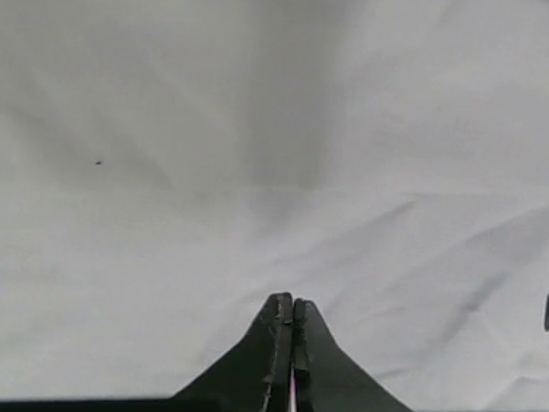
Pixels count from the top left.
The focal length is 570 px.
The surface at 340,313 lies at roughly 19.3 cm from the camera.
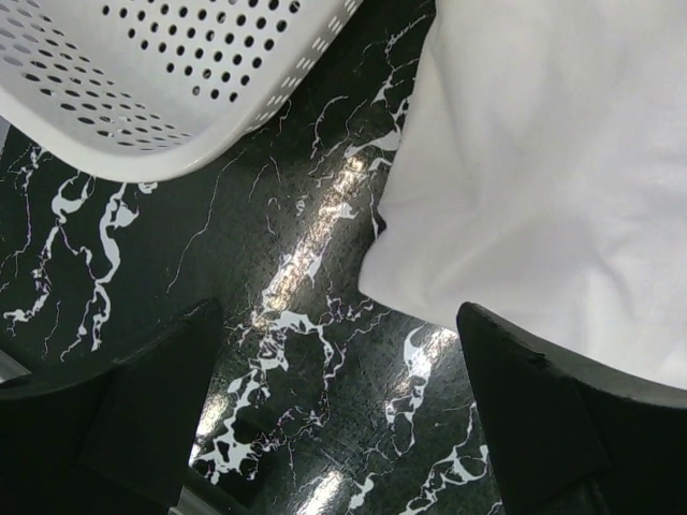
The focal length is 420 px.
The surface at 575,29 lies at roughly 20.1 cm from the camera.
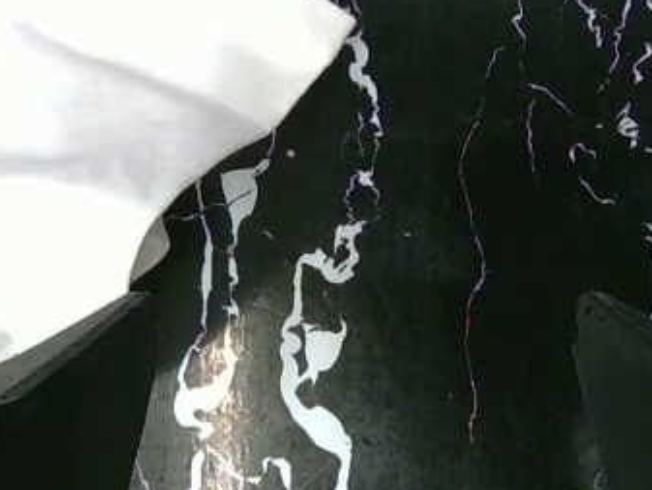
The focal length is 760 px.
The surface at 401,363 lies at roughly 25.6 cm from the camera.
